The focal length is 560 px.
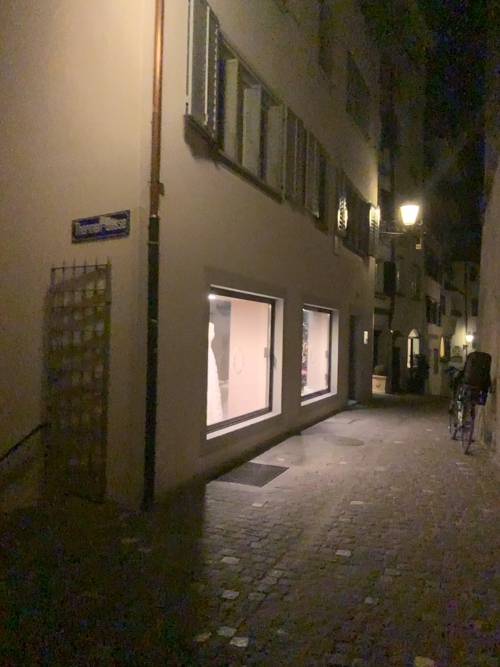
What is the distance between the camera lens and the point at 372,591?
331 centimetres

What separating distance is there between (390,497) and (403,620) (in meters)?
2.03

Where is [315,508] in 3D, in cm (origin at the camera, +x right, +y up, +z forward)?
(57, -156, 476)

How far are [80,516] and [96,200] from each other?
261 cm

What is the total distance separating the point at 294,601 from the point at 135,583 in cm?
96

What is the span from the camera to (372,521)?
175 inches

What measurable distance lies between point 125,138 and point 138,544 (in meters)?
3.29

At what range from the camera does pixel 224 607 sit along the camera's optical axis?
10.3ft

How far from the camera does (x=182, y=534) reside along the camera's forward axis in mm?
4172

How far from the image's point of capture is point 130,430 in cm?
473

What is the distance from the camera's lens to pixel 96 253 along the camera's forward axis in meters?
4.76

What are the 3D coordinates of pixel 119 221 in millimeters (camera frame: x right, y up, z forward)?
(-1100, 892, 4730)

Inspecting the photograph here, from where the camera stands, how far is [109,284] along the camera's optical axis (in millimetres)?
4746

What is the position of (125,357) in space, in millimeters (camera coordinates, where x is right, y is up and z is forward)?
(-1057, -262, 4738)

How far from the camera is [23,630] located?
9.20 ft

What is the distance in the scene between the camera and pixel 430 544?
3.99 metres
